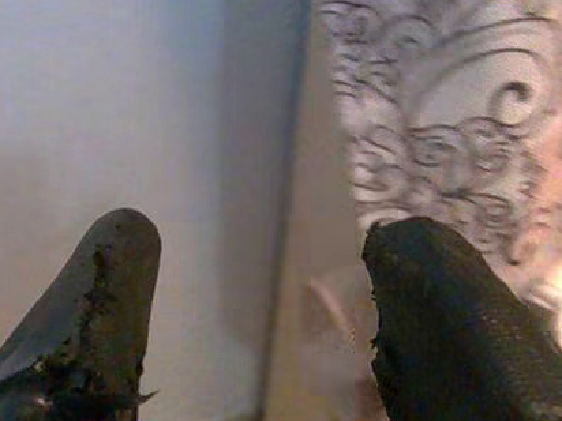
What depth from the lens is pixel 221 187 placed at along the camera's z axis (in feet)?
1.546

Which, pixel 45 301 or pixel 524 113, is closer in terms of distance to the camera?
pixel 45 301

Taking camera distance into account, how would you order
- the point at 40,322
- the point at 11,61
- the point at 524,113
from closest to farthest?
1. the point at 40,322
2. the point at 524,113
3. the point at 11,61

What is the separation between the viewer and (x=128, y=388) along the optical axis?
0.230 ft

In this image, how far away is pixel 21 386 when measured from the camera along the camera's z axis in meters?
0.058

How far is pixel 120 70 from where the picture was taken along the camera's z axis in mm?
361

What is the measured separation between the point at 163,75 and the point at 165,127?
0.044m

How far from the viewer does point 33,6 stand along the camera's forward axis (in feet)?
1.020

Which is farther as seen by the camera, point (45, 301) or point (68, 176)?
point (68, 176)

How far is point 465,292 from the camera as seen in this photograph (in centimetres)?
7.4

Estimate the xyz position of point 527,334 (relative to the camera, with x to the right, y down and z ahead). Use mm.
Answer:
(29, 15, 68)

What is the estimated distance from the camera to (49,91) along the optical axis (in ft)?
1.154

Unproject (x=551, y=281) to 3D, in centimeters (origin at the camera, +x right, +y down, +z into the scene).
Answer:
(12.6, 3.3, 27.1)

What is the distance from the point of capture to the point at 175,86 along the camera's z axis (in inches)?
15.18

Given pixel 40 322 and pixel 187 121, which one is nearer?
pixel 40 322

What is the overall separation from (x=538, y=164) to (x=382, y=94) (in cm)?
6.9

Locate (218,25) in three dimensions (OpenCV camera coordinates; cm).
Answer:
(-4.2, -12.5, 36.4)

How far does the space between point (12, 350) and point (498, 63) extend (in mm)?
205

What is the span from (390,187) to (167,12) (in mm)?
193

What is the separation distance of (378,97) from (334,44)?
0.029 metres

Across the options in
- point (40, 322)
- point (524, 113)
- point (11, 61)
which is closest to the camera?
point (40, 322)

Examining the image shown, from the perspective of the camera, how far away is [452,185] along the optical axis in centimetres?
24.2

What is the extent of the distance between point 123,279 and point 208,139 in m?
0.360
